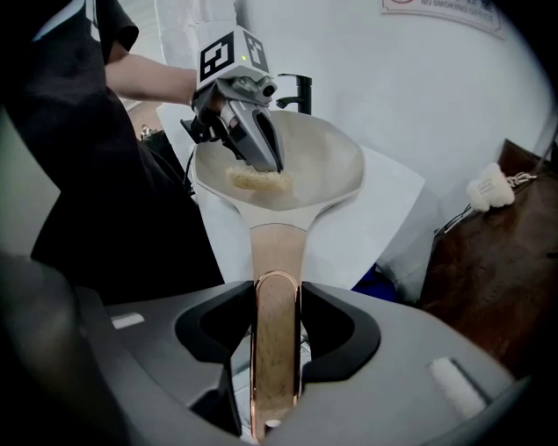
Work out which of the spot at pixel 376,189 and the sponge @ 257,180 is closer to the camera. Answer in JSON.
=> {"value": "sponge @ 257,180"}
depth from camera for the spot at pixel 354,248
Give it in inches. Answer in JSON.
=> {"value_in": 5.5}
the camera and the spot at pixel 351,275 more than 9 in apart? Answer in JSON.
=> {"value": false}
Depth of the spot at pixel 375,144 from the viewer in inches? Answer in JSON.
=> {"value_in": 11.0}
Which one's further back, the spot at pixel 302,101 or the spot at pixel 329,269? Answer in JSON.
=> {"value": "spot at pixel 302,101"}
Can you measure the spot at pixel 351,275 to the sponge @ 257,180 in inches? Answer in JSON.
=> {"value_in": 6.1}
does the spot at pixel 249,162 sit further than 3 in away from the lens
Answer in JSON.
=> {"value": true}
